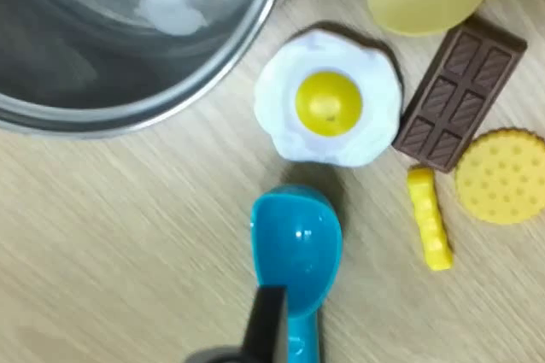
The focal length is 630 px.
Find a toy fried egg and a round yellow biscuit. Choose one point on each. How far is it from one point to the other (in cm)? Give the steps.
Toy fried egg: pixel (326, 107), depth ≈ 28.4 cm
Round yellow biscuit: pixel (508, 169), depth ≈ 29.0 cm
Offset in the image plane ≈ 8.8 cm
Depth offset = 29.0 - 28.4 = 0.6 cm
Distance = √(offset in the image plane² + depth offset²) = √(8.8² + 0.6²) = 8.8 cm
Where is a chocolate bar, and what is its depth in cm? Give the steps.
Location: (478, 55)
Opposite edges: (416, 158), (494, 29)
Size in the image = √((494 - 416)² + (158 - 29)²) = 151 px
True size ≈ 6.4 cm
Distance = focal length · true size / size in the image = 630 · 6.4 / 151 = 26.7 cm
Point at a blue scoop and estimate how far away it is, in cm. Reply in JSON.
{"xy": [295, 225], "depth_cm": 31.0}
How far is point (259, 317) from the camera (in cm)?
13.7
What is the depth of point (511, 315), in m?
0.33
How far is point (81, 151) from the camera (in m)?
0.33
